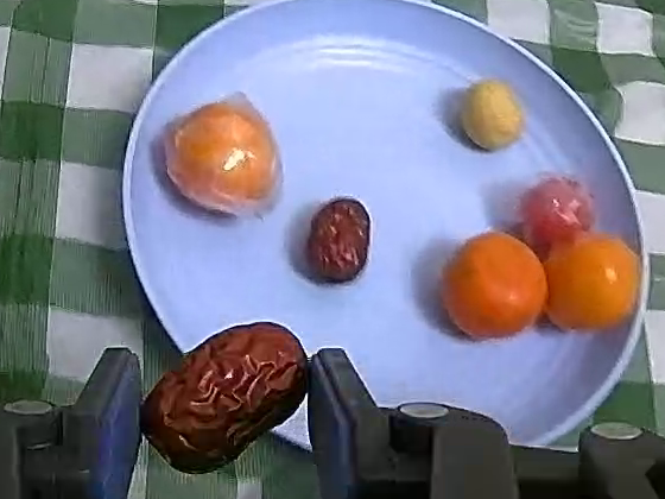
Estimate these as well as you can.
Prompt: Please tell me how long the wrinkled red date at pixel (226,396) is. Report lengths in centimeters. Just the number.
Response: 3.0

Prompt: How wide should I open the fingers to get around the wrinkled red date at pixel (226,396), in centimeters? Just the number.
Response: 1.8

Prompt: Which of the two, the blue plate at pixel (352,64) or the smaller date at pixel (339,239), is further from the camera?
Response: blue plate

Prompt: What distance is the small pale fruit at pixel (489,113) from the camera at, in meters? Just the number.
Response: 0.339

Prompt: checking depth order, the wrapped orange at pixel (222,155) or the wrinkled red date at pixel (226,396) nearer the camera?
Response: wrinkled red date

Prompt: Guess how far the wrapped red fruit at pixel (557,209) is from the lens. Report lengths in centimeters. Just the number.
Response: 31.2

